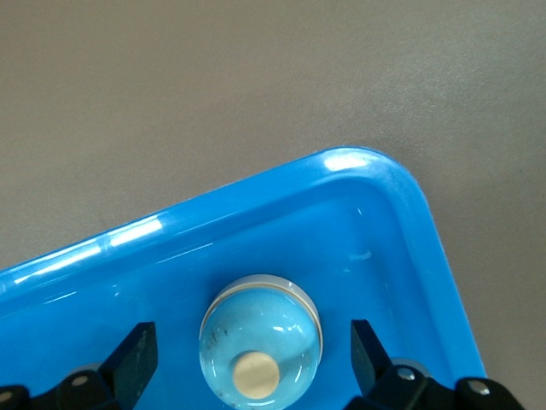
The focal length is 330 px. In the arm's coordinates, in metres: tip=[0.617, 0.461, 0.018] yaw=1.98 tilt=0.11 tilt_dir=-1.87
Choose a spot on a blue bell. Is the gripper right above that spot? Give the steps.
Blue bell: at (260, 338)
Where the gripper would land: (253, 326)
Gap right in the picture ~ 0.006 m
Gap up in the picture ~ 0.002 m
Picture right, in the arm's axes = (cos(yaw), sin(yaw)) = (cos(1.98), sin(1.98)) = (-0.398, 0.917)
Picture up, in the arm's axes = (-sin(yaw), cos(yaw)) = (-0.917, -0.398)
Move = gap right * picture right + gap up * picture up = 0.006 * (-0.398, 0.917) + 0.002 * (-0.917, -0.398) = (-0.004, 0.005) m
Target = tip + move = (0.617, 0.461) + (-0.004, 0.005) = (0.613, 0.466) m
Length of the move = sqrt((-0.004)**2 + 0.005**2) = 0.006 m
Lined up (within 0.02 m)? 0.006 < 0.02, so yes
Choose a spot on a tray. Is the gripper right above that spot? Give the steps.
Tray: at (401, 206)
Where the gripper would land: (253, 326)
Gap right in the picture ~ 0.068 m
Gap up in the picture ~ 0.060 m
Picture right, in the arm's axes = (cos(yaw), sin(yaw)) = (cos(1.98), sin(1.98)) = (-0.398, 0.917)
Picture up, in the arm's axes = (-sin(yaw), cos(yaw)) = (-0.917, -0.398)
Move = gap right * picture right + gap up * picture up = 0.068 * (-0.398, 0.917) + 0.060 * (-0.917, -0.398) = (-0.082, 0.038) m
Target = tip + move = (0.617, 0.461) + (-0.082, 0.038) = (0.535, 0.499) m
Length of the move = sqrt((-0.082)**2 + 0.038**2) = 0.090 m
Lined up (within 0.02 m)? 0.090 >= 0.02, so no
